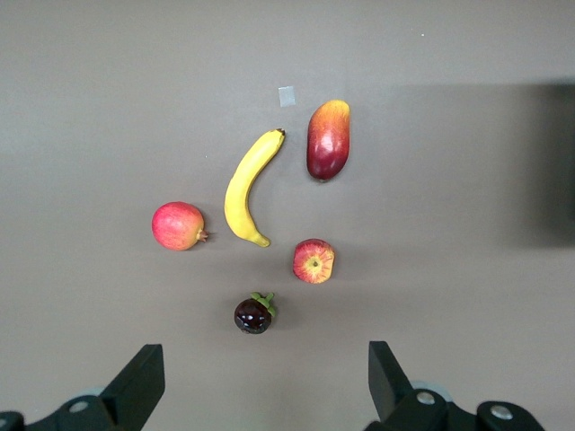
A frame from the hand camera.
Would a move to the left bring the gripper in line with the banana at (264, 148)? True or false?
True
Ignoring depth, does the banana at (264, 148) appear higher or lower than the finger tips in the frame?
Higher
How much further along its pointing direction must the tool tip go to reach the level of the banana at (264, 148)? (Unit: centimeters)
About 38.0 centimeters
